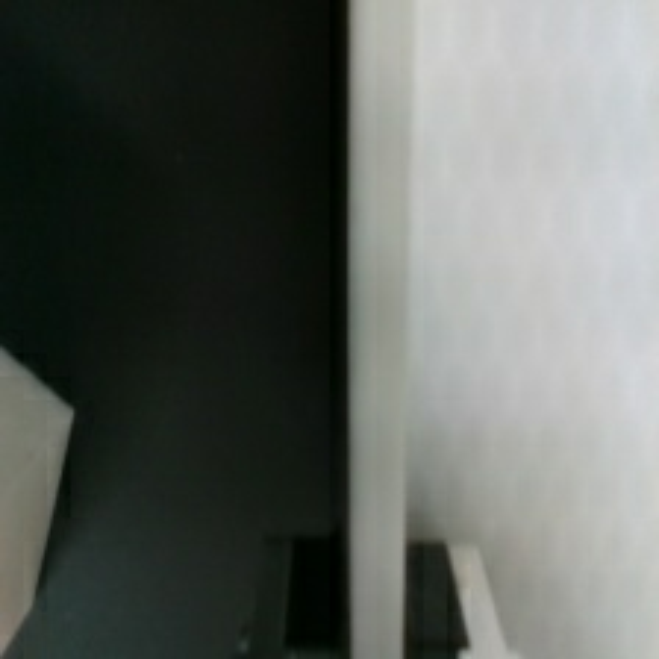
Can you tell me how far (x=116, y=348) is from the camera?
0.10 m

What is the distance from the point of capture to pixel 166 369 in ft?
0.31

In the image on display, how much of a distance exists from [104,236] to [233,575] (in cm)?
4.8

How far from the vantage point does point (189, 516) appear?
0.326 feet

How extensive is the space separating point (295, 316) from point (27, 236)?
0.176 ft

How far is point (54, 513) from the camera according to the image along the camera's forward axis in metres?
0.10

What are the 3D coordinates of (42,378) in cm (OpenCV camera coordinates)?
(-6.1, 0.6, 9.7)

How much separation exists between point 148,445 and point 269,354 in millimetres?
28

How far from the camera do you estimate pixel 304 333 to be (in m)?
0.09

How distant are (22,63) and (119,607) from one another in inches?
2.63

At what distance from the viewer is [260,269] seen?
0.09m

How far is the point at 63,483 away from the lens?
0.330 feet

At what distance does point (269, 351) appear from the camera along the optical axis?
9.3cm

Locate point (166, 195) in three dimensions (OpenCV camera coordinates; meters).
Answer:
(-0.032, -0.014, 0.090)

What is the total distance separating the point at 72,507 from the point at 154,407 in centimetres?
2.4

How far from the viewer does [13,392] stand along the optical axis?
0.09 m

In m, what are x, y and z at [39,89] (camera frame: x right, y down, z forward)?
(-0.056, -0.025, 0.088)
